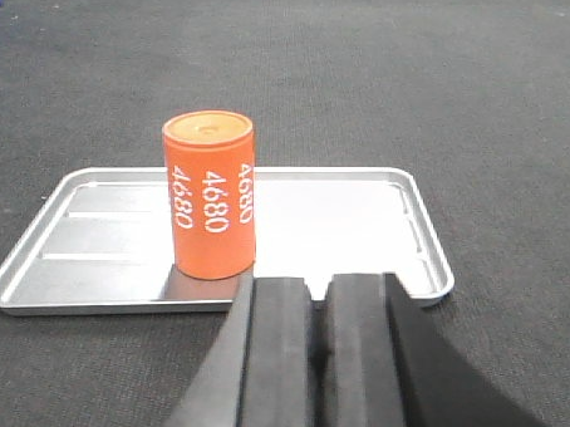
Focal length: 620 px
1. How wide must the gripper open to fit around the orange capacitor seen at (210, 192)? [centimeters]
4.2 cm
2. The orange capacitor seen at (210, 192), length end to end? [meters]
0.090 m
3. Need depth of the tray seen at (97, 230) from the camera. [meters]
0.369 m
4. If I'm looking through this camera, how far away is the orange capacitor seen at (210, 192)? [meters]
0.306 m
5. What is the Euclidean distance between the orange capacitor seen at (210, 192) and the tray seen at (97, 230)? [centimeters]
10.3 cm
